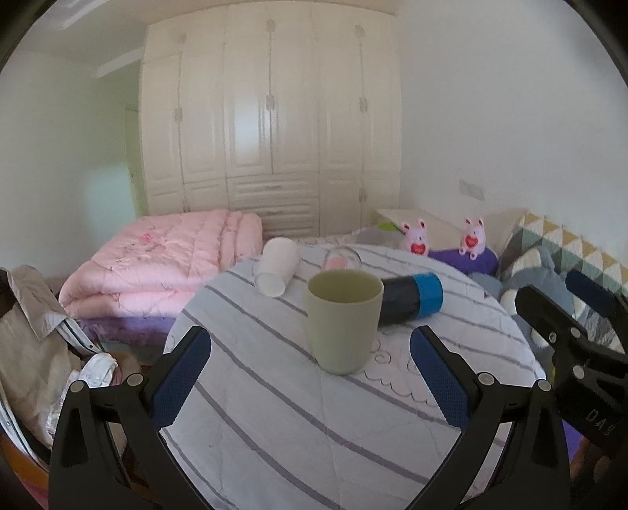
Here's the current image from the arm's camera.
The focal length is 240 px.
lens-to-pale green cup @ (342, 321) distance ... 8 inches
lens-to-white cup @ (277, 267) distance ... 15 inches
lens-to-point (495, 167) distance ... 39 inches
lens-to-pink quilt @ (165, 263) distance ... 33 inches
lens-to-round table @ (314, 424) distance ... 8 inches
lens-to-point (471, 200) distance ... 49 inches
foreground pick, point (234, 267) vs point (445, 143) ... point (234, 267)
